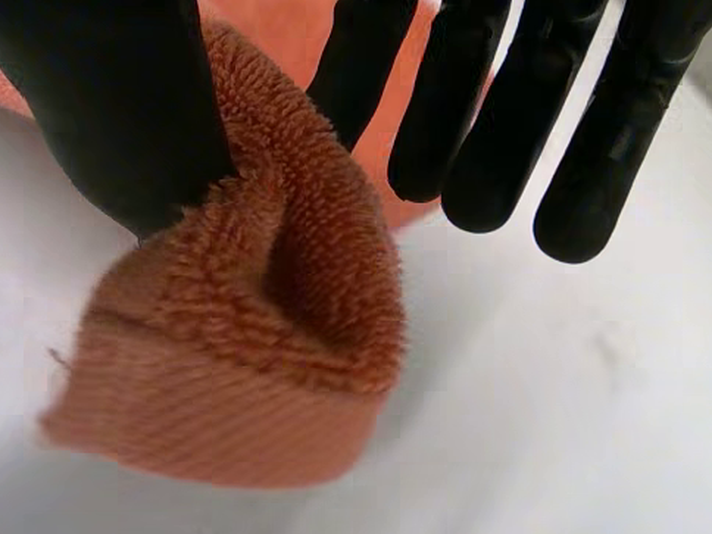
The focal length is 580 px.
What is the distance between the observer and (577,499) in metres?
0.241

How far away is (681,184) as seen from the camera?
0.427 m

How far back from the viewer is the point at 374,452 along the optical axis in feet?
0.696

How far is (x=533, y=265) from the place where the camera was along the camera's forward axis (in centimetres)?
29.9

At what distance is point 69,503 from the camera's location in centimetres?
16.6

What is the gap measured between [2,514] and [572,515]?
20.2cm

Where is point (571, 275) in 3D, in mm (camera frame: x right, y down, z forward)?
(118, 5, 310)

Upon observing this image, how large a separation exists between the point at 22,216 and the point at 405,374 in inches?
5.79

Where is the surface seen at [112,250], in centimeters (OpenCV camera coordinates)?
(-8.4, -0.6, 20.5)

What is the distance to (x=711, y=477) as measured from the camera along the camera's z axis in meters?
0.284

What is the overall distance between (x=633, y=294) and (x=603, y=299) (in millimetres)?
28

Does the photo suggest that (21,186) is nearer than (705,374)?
Yes

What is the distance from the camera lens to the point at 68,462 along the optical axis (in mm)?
170

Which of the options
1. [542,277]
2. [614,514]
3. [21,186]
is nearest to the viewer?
[21,186]

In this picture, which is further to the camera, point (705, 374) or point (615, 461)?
point (705, 374)

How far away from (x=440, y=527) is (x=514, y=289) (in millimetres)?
121

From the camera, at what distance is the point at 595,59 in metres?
0.462

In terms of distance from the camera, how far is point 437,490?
21.6cm

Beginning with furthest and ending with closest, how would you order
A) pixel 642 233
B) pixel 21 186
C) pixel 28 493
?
pixel 642 233 → pixel 21 186 → pixel 28 493

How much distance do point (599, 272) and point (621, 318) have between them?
0.028 m

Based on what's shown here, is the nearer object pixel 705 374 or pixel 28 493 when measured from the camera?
pixel 28 493

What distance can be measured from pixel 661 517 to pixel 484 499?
0.099 m

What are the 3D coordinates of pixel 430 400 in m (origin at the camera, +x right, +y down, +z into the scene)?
(0.030, 0.053, 0.233)
